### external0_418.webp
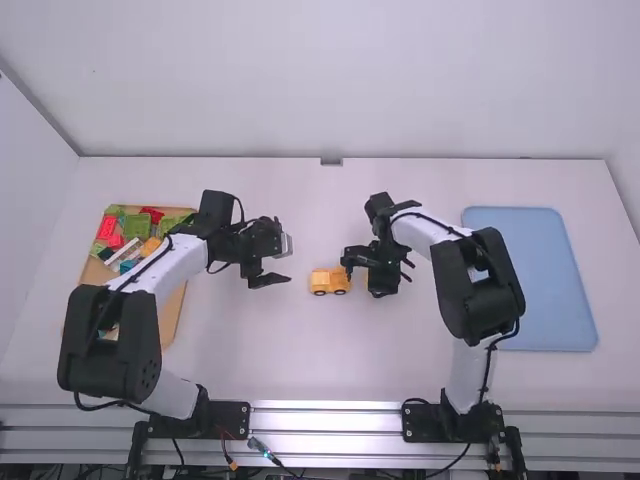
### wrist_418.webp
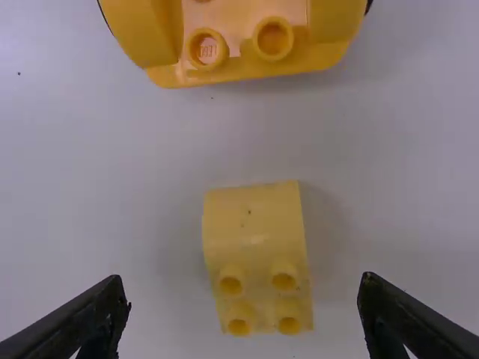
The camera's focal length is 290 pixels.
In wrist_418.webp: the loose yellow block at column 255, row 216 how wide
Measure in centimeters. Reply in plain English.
About 2.7 cm.

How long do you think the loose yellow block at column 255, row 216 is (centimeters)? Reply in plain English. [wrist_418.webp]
I'd put the loose yellow block at column 255, row 216 at 4.5 cm.

